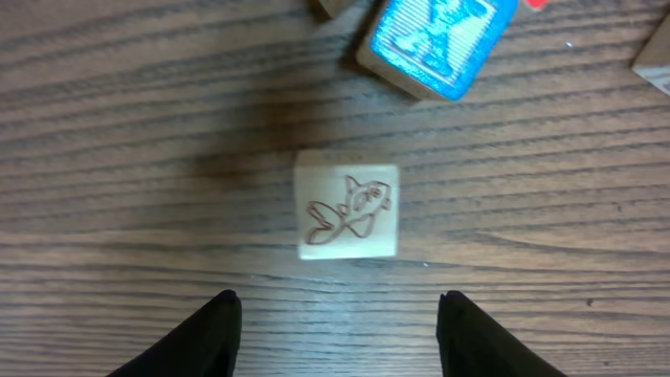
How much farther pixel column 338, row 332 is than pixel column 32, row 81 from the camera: 0.033 m.
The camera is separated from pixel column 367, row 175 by 0.098 m.
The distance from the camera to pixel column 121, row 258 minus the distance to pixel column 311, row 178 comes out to 0.037 m.
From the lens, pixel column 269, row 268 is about 0.138 m away.
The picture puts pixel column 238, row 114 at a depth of 0.121 m.
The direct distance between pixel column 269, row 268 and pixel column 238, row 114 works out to 0.062 m.
